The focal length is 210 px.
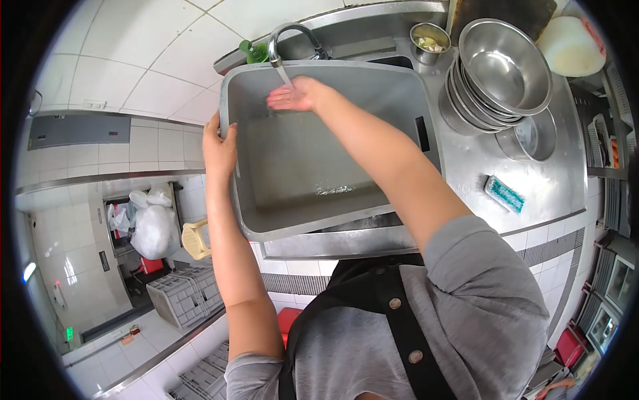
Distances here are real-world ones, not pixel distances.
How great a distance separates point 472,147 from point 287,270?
1677mm

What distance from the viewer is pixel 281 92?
0.451 metres

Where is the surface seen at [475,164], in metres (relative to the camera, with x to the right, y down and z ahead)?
(0.422, -0.096, 0.481)

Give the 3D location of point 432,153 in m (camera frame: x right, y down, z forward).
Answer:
(0.282, -0.120, 0.502)

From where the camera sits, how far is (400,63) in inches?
20.44

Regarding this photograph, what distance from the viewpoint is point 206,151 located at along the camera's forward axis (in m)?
0.307

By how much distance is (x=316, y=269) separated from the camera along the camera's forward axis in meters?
1.660

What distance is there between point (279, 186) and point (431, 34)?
0.699m

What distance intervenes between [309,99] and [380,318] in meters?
0.409

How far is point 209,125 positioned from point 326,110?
0.228 meters

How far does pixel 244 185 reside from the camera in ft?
2.086

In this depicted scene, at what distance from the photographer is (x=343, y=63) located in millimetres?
401

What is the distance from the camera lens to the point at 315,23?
0.407 m

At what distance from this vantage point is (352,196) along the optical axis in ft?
2.252

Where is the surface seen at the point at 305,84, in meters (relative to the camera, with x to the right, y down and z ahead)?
(-0.051, -0.241, 0.389)

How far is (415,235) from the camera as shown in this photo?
240 mm

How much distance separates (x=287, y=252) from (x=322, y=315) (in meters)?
0.438
